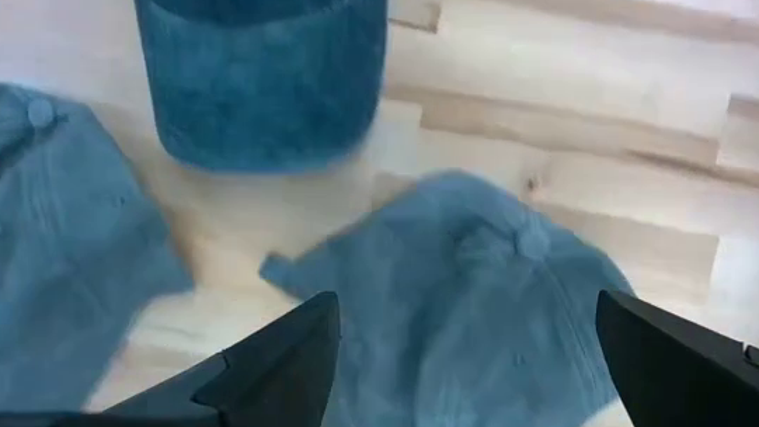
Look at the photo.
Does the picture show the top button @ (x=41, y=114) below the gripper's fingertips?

no

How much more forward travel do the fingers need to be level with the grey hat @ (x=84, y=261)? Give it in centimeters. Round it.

about 12 cm

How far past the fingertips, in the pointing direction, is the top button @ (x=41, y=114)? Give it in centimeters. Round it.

about 16 cm

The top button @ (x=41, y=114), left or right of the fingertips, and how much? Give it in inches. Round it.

9 in to the left

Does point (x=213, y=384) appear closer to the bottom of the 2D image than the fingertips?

yes

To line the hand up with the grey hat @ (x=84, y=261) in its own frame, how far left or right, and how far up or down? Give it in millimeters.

192 mm to the left / 38 mm down

